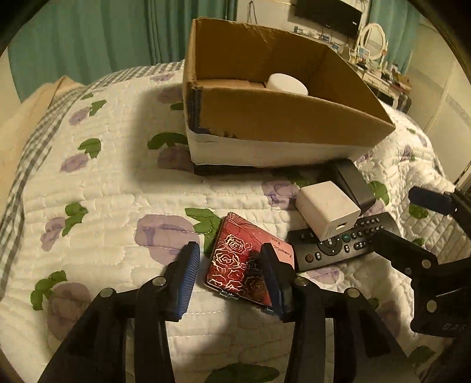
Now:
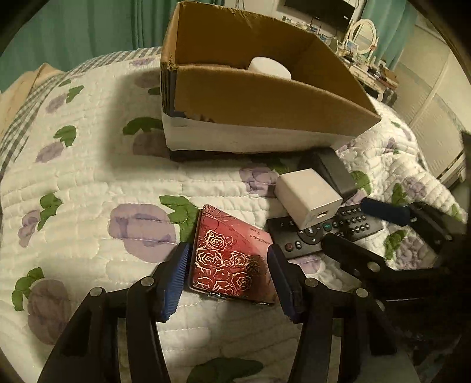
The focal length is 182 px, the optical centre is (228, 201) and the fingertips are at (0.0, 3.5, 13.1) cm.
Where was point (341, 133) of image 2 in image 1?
[358, 145]
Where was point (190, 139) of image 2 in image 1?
[214, 154]
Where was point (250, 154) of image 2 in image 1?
[271, 168]
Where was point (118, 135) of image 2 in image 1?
[143, 149]
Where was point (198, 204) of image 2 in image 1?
[222, 215]
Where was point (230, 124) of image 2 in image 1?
[251, 140]
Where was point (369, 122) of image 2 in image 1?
[385, 131]
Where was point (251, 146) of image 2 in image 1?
[272, 161]
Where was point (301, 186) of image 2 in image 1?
[320, 198]
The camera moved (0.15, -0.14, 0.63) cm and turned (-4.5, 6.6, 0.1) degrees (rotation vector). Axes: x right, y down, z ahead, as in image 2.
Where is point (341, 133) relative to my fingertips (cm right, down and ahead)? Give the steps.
Match in image 1: (358, 145)
Lens distortion: too large to triangulate
Estimated depth ≈ 15.8 cm
Right of the camera ≈ 12.2 cm
Down from the camera ≈ -7.3 cm
Offset = (right, down, depth) − fingertips = (12.2, -7.3, 15.8) − (0.0, 3.5, 13.1) = (12.2, -10.8, 2.7) cm
Would closing now pinch that exact spot? no
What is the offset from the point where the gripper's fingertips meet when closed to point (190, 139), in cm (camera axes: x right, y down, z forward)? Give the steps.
Match in image 1: (214, 154)
Lens distortion: small
Corrected for the turn = (214, 154) rotated by (4.5, -6.6, -0.1) degrees = (192, 138)
Parallax in x = 192 − 190 = 2 px, too small to triangulate
Estimated depth ≈ 13.3 cm
Right of the camera ≈ -3.0 cm
Down from the camera ≈ -4.9 cm
Offset = (right, down, depth) − fingertips = (-3.0, -4.9, 13.3) − (0.0, 3.5, 13.1) = (-3.0, -8.4, 0.2) cm
Would closing now pinch that exact spot? no
